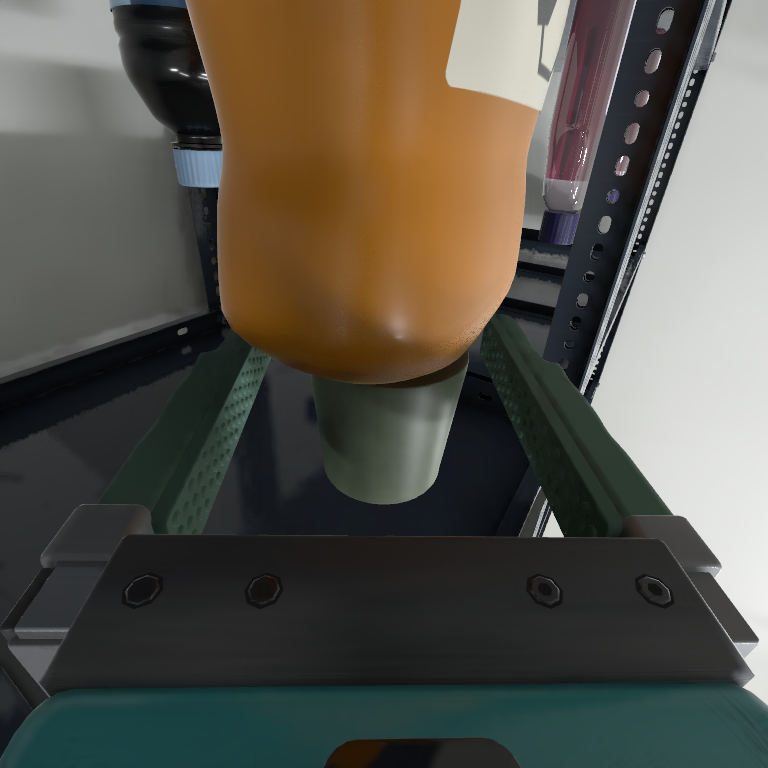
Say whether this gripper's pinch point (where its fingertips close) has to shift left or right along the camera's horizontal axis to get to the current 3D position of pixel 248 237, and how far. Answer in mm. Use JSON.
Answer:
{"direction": "left", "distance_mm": 20}

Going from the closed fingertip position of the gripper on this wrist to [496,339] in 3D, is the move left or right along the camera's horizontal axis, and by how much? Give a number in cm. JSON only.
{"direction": "right", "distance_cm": 4.1}

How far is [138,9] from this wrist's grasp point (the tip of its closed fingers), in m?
0.196

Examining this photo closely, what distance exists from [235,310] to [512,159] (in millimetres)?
61

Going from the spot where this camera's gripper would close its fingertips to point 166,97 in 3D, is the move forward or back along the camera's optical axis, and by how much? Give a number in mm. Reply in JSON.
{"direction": "forward", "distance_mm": 55}

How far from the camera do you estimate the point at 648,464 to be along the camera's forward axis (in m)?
1.384

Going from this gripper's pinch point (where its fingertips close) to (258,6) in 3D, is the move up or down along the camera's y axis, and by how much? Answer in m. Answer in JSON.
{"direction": "up", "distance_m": 0.025}

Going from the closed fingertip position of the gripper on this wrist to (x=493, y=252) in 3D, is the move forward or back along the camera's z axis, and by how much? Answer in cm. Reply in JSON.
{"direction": "back", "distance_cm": 8.3}

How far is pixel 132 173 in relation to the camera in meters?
0.473

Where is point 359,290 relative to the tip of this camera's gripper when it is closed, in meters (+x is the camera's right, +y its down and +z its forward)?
(-0.002, 0.007, -0.103)

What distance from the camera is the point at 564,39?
0.707 meters

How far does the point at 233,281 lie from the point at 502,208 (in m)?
0.052

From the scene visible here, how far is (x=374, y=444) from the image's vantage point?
0.106 metres

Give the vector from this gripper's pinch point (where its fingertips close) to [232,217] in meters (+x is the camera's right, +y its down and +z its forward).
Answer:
(-0.023, -0.006, -0.098)

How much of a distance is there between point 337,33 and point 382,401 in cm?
6.6

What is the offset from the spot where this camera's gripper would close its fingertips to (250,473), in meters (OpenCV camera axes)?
(-0.106, 0.093, 0.177)

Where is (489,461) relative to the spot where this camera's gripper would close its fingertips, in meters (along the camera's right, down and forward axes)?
(0.093, 0.089, 0.205)

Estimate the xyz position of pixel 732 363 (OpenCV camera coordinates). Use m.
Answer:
(0.941, -0.055, 1.153)

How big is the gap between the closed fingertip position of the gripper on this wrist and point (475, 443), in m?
0.253

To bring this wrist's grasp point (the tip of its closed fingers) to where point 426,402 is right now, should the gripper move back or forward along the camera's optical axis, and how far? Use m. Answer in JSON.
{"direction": "back", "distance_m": 0.066}
